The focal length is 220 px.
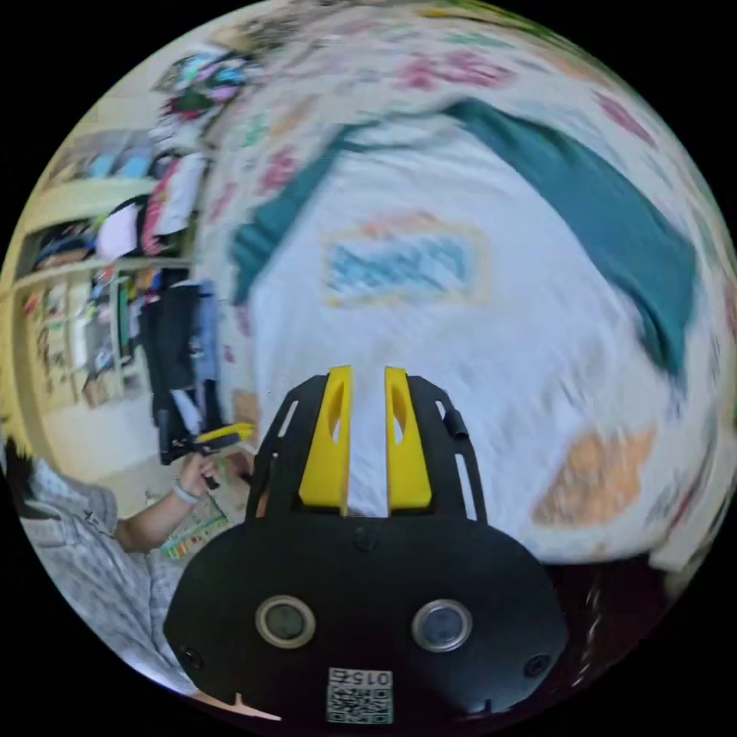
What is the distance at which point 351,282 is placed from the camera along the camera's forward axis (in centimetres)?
25.4
